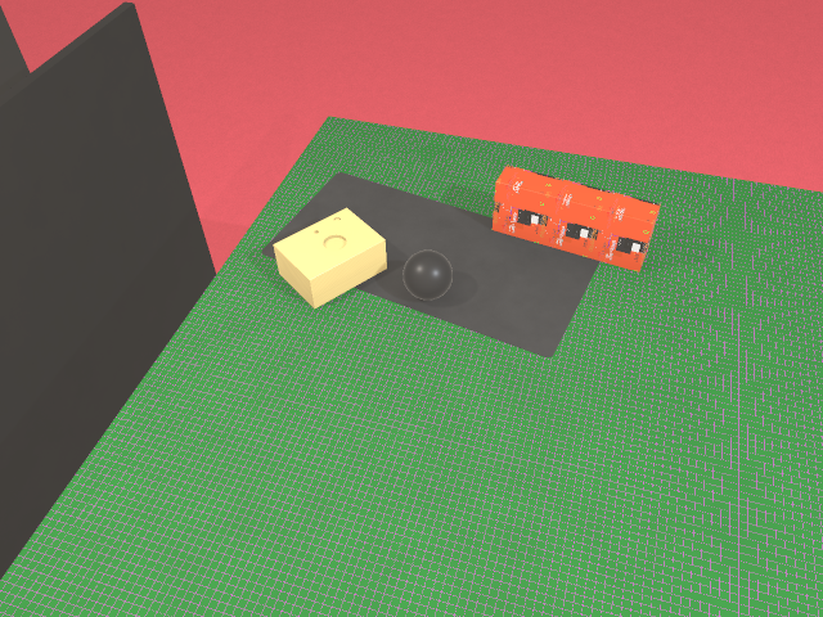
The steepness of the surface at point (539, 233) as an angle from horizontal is 90°.
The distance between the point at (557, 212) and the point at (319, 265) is 334 millimetres.
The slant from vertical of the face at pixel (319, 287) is 0°.
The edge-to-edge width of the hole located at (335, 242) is 32 millimetres.
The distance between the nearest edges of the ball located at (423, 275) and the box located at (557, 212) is 128 millimetres.
